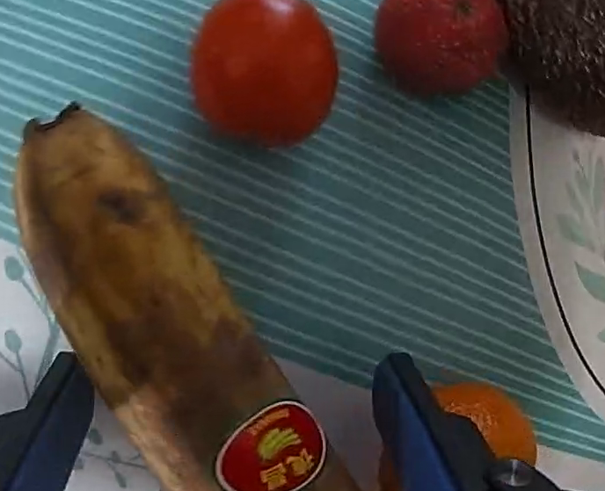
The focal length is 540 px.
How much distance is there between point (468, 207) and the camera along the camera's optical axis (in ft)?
0.47

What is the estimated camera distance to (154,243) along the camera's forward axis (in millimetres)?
87

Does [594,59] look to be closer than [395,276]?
Yes

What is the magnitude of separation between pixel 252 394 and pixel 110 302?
0.03 metres

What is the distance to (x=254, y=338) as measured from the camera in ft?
0.34

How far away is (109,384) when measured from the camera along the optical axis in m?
0.09

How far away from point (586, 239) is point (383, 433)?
0.09 meters

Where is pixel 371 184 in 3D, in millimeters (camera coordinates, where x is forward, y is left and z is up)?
(136, -18, 15)

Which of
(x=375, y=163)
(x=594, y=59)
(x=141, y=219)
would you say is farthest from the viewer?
(x=375, y=163)

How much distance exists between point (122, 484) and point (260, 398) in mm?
52

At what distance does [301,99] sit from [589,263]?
4.26 inches

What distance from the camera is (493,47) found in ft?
0.39

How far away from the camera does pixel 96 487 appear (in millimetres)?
118

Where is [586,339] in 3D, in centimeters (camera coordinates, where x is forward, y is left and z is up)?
(15.4, -9.1, -3.0)

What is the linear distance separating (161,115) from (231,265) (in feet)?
0.13

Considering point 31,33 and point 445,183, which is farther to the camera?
point 445,183

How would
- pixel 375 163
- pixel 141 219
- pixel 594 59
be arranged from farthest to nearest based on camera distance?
pixel 375 163 > pixel 594 59 > pixel 141 219

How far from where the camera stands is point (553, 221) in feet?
0.49

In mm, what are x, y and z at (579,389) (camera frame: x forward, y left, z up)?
(153, -89, -46)

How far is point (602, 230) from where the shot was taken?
6.15 inches

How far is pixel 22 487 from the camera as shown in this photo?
0.235 feet

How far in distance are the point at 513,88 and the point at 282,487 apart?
126 mm
